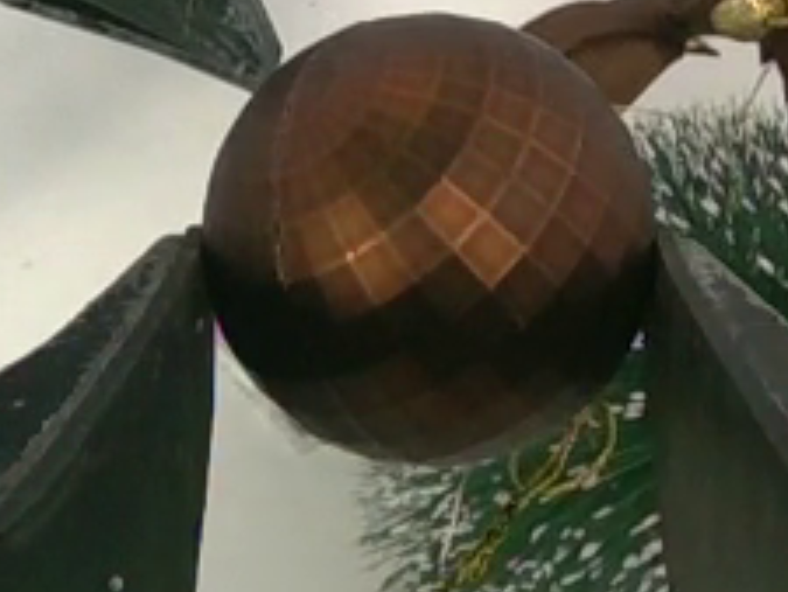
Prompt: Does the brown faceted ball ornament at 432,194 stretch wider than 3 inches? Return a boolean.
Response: false

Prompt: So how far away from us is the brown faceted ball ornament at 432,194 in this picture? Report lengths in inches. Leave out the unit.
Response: 5.2

